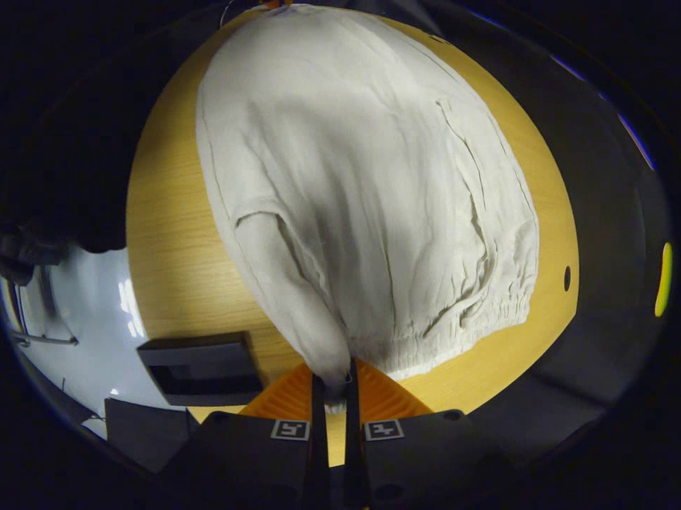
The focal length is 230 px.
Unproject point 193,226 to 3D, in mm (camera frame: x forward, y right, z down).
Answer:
(118, -90, -21)

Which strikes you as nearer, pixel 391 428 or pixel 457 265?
pixel 391 428

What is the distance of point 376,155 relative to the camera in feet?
0.463

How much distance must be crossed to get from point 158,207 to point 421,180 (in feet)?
0.606

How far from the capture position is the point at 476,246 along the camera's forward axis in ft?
0.575

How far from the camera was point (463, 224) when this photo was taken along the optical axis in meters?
0.170

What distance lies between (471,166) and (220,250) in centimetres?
22.1

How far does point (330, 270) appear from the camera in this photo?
0.432 ft

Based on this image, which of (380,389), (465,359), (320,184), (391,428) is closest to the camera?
(391,428)

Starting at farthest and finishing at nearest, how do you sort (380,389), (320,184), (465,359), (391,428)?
1. (465,359)
2. (320,184)
3. (380,389)
4. (391,428)

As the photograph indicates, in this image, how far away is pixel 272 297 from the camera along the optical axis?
4.41 inches

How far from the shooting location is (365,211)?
14.0 centimetres

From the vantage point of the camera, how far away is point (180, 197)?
11.4 centimetres

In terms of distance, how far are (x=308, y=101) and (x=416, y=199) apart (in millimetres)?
111

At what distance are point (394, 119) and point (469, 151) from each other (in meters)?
0.087

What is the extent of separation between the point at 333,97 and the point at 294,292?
0.507 feet

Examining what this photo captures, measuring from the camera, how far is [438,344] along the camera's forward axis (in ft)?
0.541

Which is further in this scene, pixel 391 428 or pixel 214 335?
pixel 214 335

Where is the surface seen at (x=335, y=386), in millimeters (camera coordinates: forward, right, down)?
(104, -1, 80)

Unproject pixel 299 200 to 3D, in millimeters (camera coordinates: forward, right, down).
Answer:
(122, -22, -34)

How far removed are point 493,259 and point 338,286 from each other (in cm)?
15.2

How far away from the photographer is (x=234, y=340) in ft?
0.387

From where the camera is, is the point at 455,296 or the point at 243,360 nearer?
the point at 243,360
